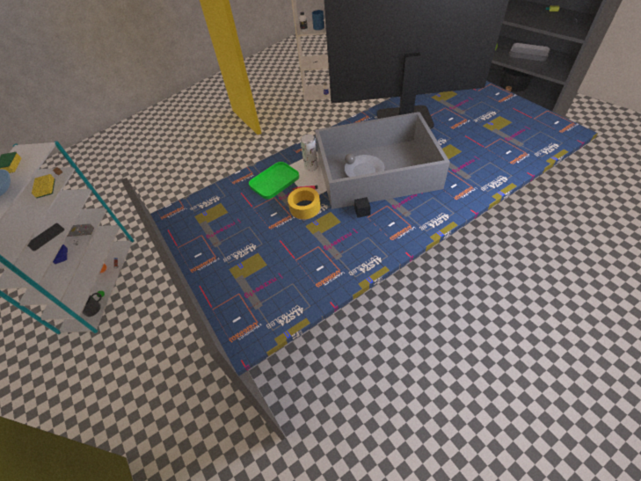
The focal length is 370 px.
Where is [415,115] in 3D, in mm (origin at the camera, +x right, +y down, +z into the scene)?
(356, -469, 1386)

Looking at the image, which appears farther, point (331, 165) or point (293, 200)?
point (331, 165)

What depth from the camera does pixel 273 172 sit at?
142.4cm

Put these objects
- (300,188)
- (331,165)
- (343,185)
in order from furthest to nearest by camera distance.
(331,165) → (300,188) → (343,185)

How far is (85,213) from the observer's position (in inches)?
81.58

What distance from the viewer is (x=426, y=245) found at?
3.784ft

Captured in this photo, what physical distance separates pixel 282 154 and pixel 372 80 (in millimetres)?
449

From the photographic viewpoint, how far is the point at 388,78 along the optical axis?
1.43 m

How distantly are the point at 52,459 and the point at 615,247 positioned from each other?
2.64 m

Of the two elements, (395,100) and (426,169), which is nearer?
(426,169)

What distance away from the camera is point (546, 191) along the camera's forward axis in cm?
229.0

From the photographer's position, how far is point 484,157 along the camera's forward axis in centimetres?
138.4

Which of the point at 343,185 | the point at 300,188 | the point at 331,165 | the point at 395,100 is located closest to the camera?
the point at 343,185

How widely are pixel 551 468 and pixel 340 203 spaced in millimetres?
1297

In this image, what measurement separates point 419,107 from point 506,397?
1.30 metres

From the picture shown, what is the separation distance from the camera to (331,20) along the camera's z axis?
125.7 cm

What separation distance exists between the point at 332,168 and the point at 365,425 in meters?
1.07

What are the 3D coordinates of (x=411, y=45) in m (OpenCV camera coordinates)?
(0.329, -0.704, 1.333)

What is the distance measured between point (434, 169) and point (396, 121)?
0.952ft

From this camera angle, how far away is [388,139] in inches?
57.06

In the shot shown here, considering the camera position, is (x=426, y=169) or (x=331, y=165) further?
(x=331, y=165)

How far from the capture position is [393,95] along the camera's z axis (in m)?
1.48

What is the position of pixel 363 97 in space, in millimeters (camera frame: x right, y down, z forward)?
(172, -575, 1481)
